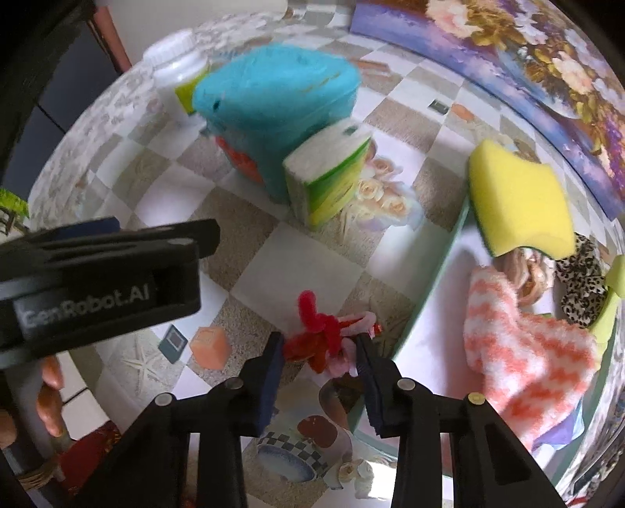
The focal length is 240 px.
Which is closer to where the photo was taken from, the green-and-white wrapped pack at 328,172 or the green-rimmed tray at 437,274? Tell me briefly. The green-and-white wrapped pack, I think.
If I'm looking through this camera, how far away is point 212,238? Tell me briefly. Maybe 4 in.
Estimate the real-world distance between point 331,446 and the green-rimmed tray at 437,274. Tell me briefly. Just about 5 in.
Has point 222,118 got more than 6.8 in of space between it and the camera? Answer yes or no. No.
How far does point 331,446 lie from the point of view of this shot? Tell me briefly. About 5 in from the camera.
